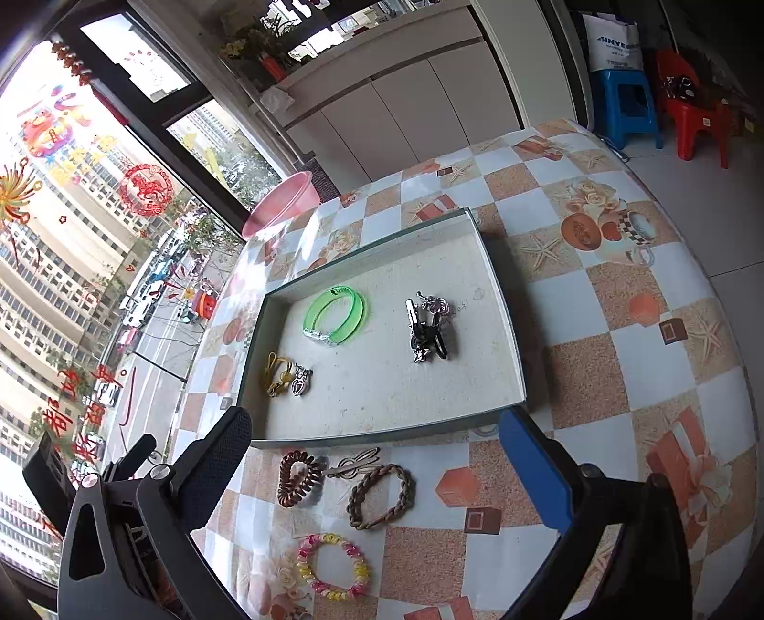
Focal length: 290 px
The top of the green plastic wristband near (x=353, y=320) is 0.017 meters above the work surface.
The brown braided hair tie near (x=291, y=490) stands 0.021 meters high.
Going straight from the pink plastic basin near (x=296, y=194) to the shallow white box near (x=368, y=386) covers 0.945 meters.
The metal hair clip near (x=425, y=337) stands 0.024 meters high.
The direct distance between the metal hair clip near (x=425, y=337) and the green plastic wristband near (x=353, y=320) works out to 0.095 meters.
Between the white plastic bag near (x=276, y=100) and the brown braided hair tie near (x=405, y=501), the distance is 1.573 meters.
